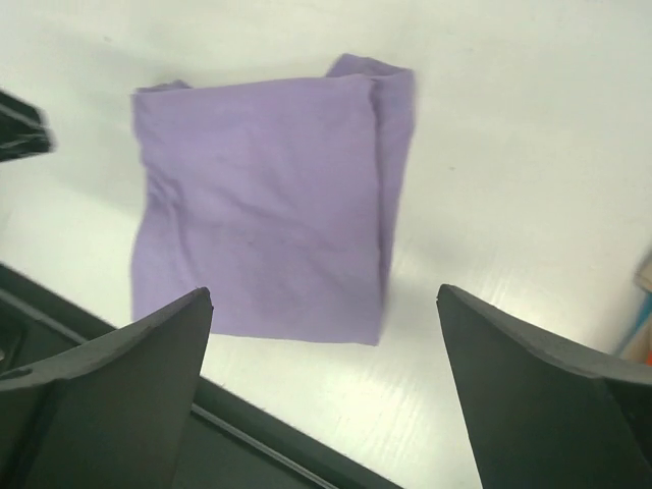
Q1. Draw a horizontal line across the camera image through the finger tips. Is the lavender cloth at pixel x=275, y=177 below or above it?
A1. above

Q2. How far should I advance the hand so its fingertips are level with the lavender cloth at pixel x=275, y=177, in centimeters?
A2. 19

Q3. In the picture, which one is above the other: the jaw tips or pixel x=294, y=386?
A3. the jaw tips

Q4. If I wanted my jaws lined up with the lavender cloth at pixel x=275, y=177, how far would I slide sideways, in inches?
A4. left by 2

